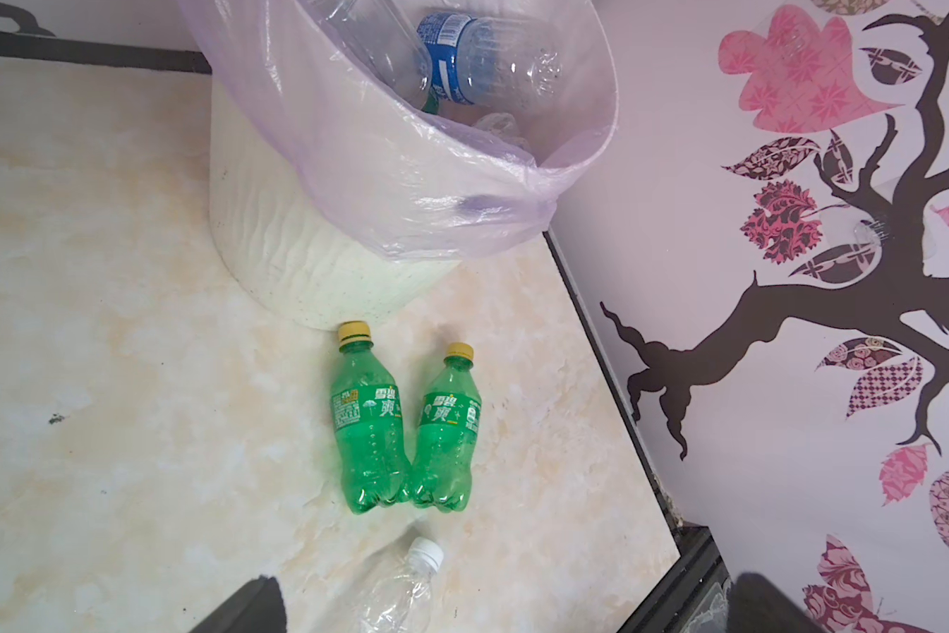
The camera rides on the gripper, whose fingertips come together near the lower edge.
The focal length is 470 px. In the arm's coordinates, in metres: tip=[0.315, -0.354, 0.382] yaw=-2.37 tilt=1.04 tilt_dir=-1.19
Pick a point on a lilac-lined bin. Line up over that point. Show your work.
Lilac-lined bin: at (286, 240)
Going straight down, the gripper lands at: (236, 593)
Error right in the picture ≈ -0.031 m (as if seen from straight overhead; perspective puts the point's pixel right of the landing spot)
Error up in the picture ≈ 0.215 m
Picture right, in the arm's axes = (cos(yaw), sin(yaw)) = (cos(-2.37), sin(-2.37)) = (-0.717, -0.697)
Picture up, in the arm's axes = (-sin(yaw), cos(yaw)) = (0.697, -0.717)
Move = error right × picture right + error up × picture up = -0.031 × (-0.717, -0.697) + 0.215 × (0.697, -0.717) = (0.172, -0.133) m
New position = tip + move = (0.315, -0.354) + (0.172, -0.133) = (0.487, -0.487) m
Length of the move = √(0.172² + (-0.133)²) = 0.217 m
Lined up already (within 0.02 m)? 0.217 ≥ 0.02, so no
